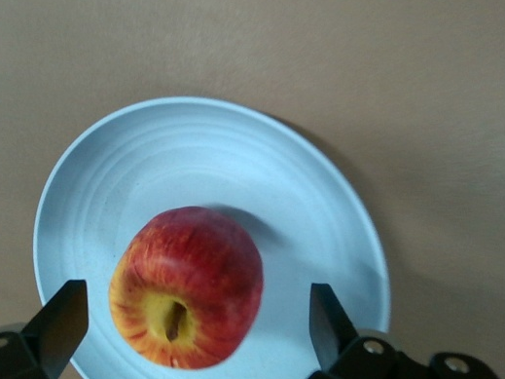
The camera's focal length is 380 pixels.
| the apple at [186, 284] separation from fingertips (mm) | 16 |
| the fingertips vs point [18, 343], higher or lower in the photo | higher |
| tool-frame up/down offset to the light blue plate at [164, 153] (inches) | up 2.5 |
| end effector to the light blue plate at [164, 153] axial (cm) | 5.2 |
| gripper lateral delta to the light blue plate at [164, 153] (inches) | left 0.9 |
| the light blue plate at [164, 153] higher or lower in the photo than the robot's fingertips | higher |
